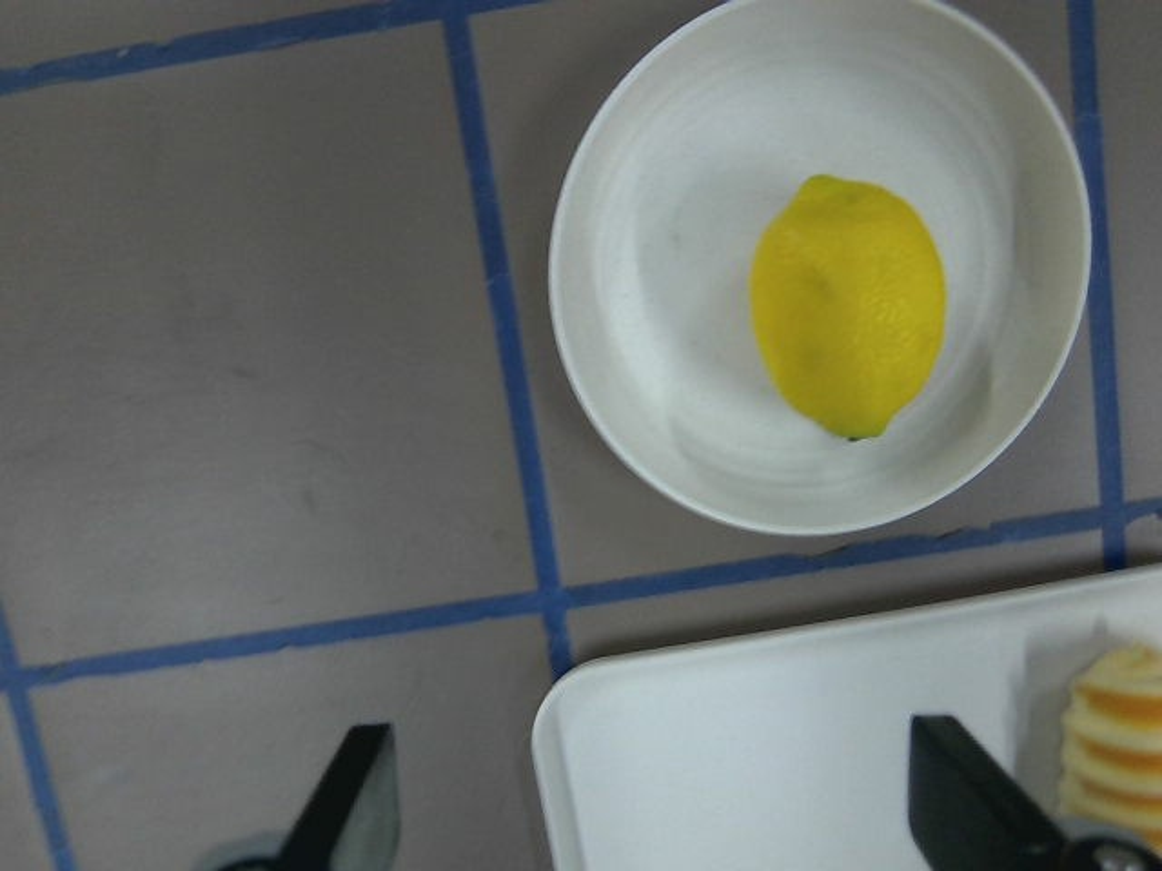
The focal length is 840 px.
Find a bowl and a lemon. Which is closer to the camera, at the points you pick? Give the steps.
Bowl: at (897, 95), depth: about 31.6 cm
Lemon: at (845, 273), depth: about 27.3 cm
Compare the depths: 27.3 < 31.6
Closer: lemon
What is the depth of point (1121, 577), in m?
0.351
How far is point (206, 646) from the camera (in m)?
0.364
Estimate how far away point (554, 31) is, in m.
0.319
